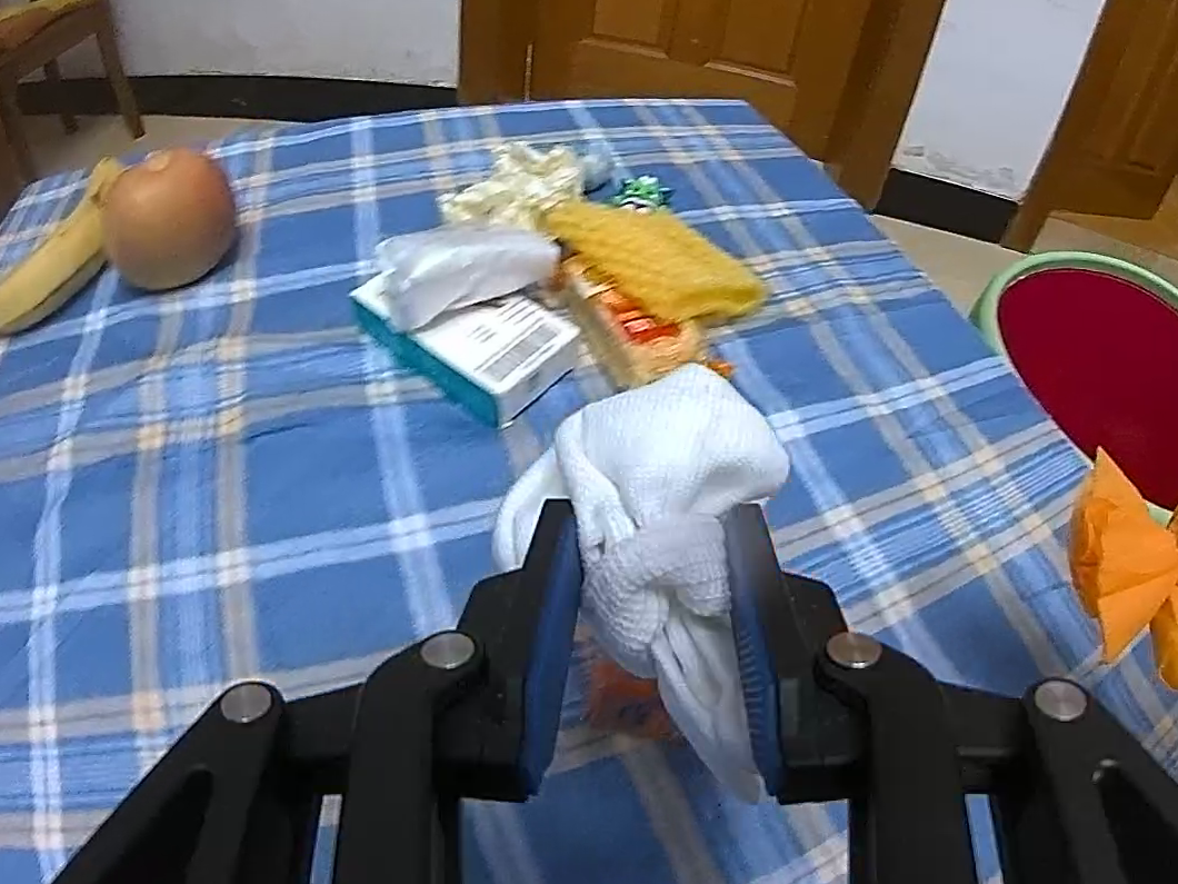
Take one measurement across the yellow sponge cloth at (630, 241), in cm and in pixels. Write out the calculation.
True size ~ 9.1 cm
Edge pixels: (572, 200), (735, 316)
Size in the image = sqrt((735 - 572)**2 + (316 - 200)**2) = 200 px
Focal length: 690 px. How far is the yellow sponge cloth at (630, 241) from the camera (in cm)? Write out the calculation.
Distance from the camera = focal length * true size / size in the image = 690 * 9.1 / 200 = 31.4 cm
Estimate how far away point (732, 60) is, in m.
1.541
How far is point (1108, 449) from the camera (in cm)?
51.5
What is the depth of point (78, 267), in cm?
24.9
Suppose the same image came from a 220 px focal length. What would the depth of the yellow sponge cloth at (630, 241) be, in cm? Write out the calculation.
Distance from the camera = focal length * true size / size in the image = 220 * 9.1 / 200 = 10.0 cm
